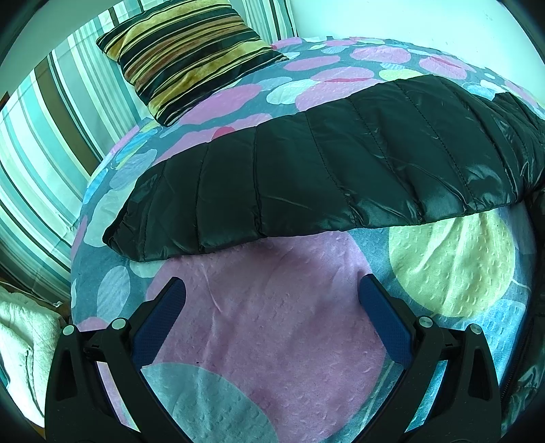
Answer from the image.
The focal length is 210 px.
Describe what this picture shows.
A dark quilted garment lies on a bed with a colourful circle-patterned cover, with a striped cushion and curtain behind it and black gripper fingers in the foreground.

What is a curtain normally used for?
It is used to cover a window or opening for privacy or to block light.

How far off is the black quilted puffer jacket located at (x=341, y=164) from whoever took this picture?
12.9 cm

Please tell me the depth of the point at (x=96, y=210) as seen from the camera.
21.2 cm

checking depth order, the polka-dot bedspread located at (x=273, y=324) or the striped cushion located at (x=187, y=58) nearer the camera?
the polka-dot bedspread

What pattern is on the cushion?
Stripes

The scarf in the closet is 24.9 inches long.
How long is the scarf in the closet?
The scarf in the closet is 24.9 inches long.

